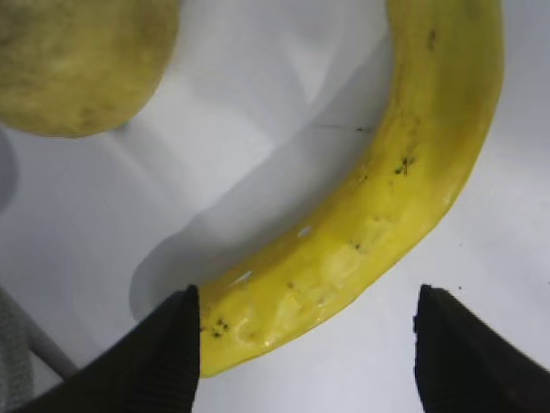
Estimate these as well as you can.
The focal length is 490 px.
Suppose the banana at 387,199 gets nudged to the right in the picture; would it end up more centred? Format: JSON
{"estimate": "no"}
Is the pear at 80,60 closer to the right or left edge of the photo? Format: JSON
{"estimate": "left"}
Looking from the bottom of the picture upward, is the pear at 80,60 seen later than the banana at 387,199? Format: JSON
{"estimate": "yes"}
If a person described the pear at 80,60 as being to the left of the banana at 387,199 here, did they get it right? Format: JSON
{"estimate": "yes"}
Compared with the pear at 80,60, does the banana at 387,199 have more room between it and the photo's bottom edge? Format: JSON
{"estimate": "no"}
